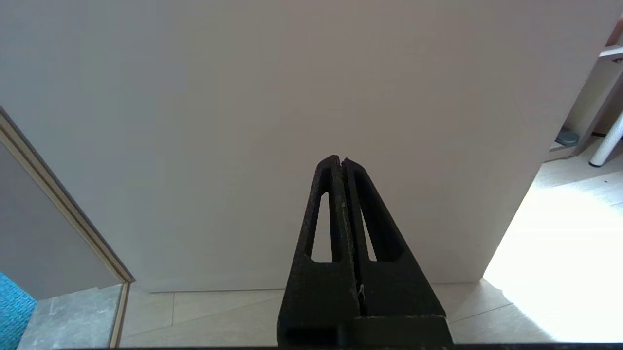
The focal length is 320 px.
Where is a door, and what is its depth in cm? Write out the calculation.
Position in the image: (243, 122)
Endpoints: (34, 145), (548, 145)
Apparent size = 548 − 34 = 514 px
Physical size ≈ 91.5 cm
Distance = focal length × physical size / apparent size = 320 × 91.5 / 514 = 57.0 cm
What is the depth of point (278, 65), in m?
0.460
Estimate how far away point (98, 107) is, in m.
0.503
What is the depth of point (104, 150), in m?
0.559
